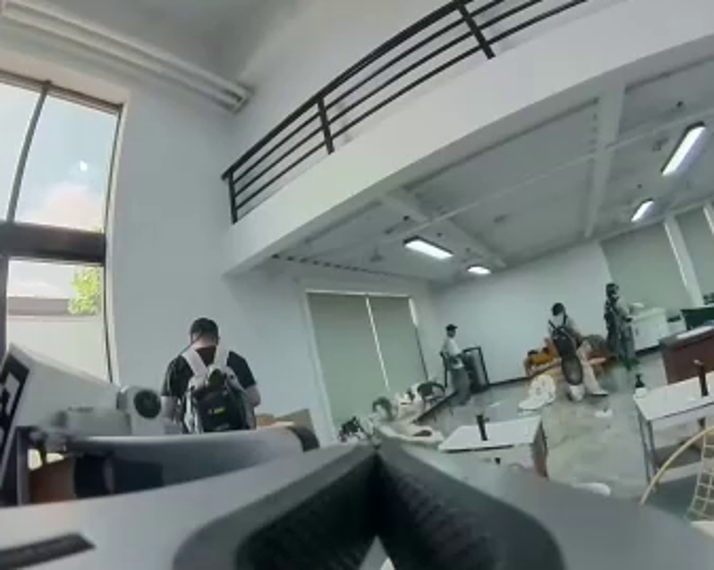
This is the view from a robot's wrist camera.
How far is the spot at pixel (293, 333) from where the picture was taken? Report lengths in feet. Reply in plain English.
Along the camera's viewing axis, the spot at pixel (293, 333) is 13.3 ft out.
How far is the spot at pixel (117, 234) from where the picture was taken? Report lengths in feet. Reply in plain English.
Along the camera's viewing axis, the spot at pixel (117, 234) is 8.8 ft out.
How far is the spot at pixel (556, 212) from where the picture was taken? Report lengths in feet. Reply in plain English.
Along the camera's viewing axis, the spot at pixel (556, 212) is 14.3 ft out.
How far is the spot at pixel (628, 452) from where the picture was taken? Report lengths in feet. Reply in plain English.
Along the camera's viewing axis, the spot at pixel (628, 452) is 6.9 ft out.
How far is the spot at pixel (227, 7) from where the picture was taken? Report lengths in feet. Reply in plain English.
Along the camera's viewing axis, the spot at pixel (227, 7) is 10.3 ft out.
How far is the spot at pixel (507, 172) from where the picture was taken? Report lengths in feet. Reply in plain English.
Along the camera's viewing axis, the spot at pixel (507, 172) is 9.9 ft out.
If you measured straight from the spot at pixel (229, 257) to the spot at pixel (293, 333) with a ruler, what would you get? Report lengths in feet. Reply in plain English.
The segment joining the spot at pixel (229, 257) and the spot at pixel (293, 333) has a length of 4.2 ft.
Please give distance of the spot at pixel (628, 452) from the spot at pixel (227, 7). Report lengths in feet. Reply in plain English.
The real-world distance between the spot at pixel (628, 452) and the spot at pixel (227, 7) is approximately 21.4 ft.
